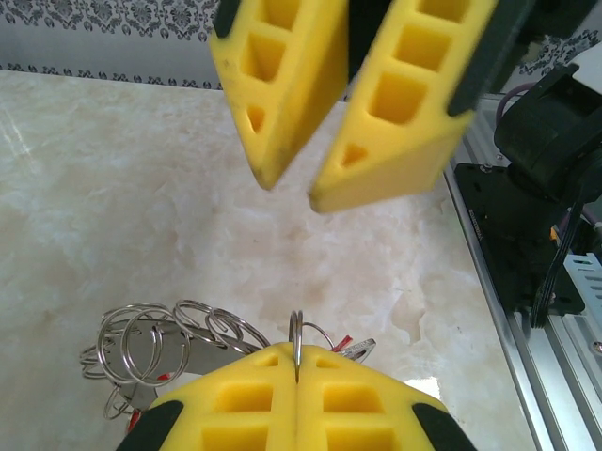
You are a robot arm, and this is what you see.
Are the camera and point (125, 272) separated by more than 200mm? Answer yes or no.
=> Yes
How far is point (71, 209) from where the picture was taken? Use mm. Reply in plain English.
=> From where the picture was taken, point (71, 209) is about 363mm away.
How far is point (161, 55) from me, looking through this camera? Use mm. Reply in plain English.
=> The scene depth at point (161, 55) is 591mm.
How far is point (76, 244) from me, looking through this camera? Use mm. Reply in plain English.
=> The camera is separated from point (76, 244) by 334mm.
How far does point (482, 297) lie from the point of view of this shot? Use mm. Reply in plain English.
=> The z-distance from the camera to point (482, 297) is 325mm.
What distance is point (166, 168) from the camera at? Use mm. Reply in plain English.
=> The distance between the lens and point (166, 168) is 415mm.
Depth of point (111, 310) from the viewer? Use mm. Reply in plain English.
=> Point (111, 310) has a depth from the camera of 292mm.
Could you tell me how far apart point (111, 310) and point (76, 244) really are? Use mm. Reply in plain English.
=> Going straight from point (111, 310) to point (76, 244) covers 84mm.
